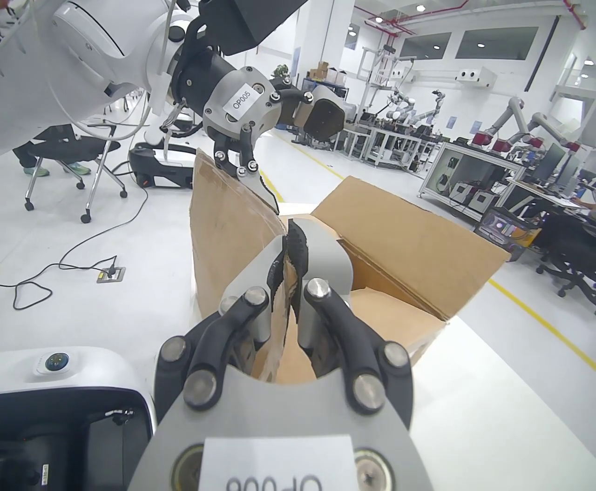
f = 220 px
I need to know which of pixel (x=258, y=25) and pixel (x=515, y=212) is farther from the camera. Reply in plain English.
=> Pixel (x=515, y=212) is farther.
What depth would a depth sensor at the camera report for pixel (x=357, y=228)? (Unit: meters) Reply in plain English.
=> The depth is 0.400 meters.
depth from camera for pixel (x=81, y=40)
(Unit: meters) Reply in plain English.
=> Roughly 0.183 meters.
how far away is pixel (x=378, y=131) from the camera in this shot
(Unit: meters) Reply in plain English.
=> Pixel (x=378, y=131) sits about 4.794 meters away.
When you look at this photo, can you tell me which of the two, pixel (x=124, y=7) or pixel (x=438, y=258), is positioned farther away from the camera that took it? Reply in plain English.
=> Pixel (x=438, y=258) sits farther back.
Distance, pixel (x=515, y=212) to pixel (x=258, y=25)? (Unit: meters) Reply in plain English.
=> Just about 3.342 meters.
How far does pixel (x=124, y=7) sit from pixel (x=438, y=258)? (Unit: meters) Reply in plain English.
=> It's about 0.451 meters.
